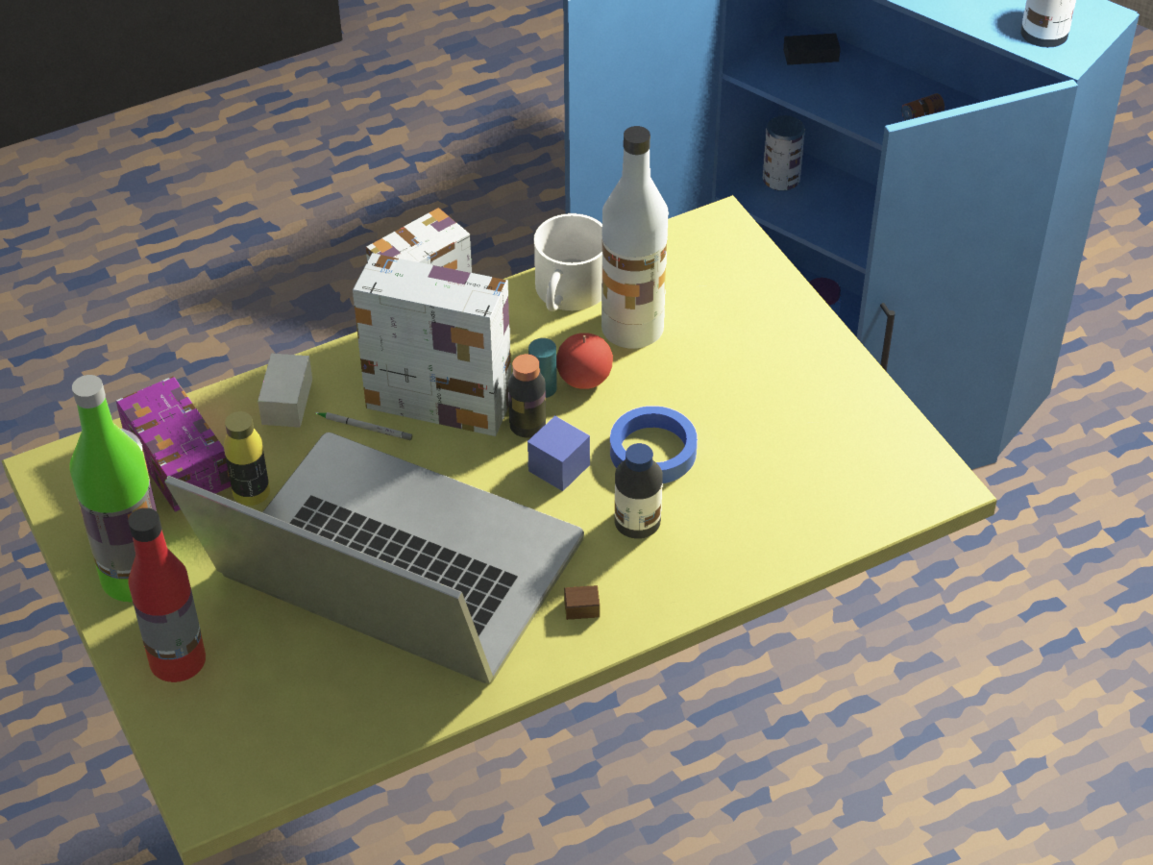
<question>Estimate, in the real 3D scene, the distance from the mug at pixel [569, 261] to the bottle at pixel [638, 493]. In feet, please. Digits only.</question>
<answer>1.5</answer>
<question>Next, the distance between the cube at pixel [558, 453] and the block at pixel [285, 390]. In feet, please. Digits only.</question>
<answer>1.1</answer>
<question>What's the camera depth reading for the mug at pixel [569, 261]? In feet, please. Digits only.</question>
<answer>8.7</answer>
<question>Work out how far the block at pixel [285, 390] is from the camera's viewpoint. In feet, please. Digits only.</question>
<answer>8.1</answer>
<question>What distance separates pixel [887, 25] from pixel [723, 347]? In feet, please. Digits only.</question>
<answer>3.7</answer>
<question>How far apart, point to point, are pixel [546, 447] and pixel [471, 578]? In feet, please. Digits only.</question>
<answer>0.6</answer>
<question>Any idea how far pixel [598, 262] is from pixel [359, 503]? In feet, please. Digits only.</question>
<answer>1.4</answer>
